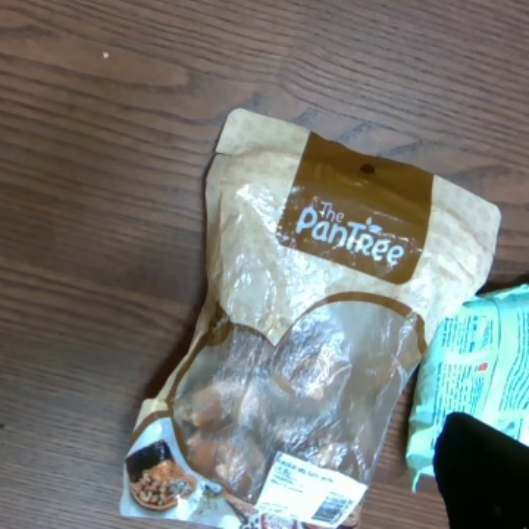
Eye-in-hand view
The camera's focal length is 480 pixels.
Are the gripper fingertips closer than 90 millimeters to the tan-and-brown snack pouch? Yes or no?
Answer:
No
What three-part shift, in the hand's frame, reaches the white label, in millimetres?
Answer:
Right by 59 millimeters / down by 144 millimeters / forward by 100 millimeters
